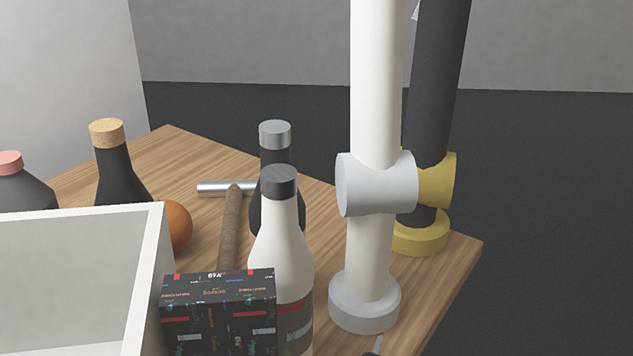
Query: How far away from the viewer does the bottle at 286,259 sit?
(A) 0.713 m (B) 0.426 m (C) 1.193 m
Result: B
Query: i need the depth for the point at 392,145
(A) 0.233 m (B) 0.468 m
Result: B
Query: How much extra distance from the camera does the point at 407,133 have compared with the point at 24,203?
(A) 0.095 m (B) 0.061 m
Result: A
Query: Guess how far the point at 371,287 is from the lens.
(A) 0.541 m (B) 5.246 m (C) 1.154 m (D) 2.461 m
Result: A
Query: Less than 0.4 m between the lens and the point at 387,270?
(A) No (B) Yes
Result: A
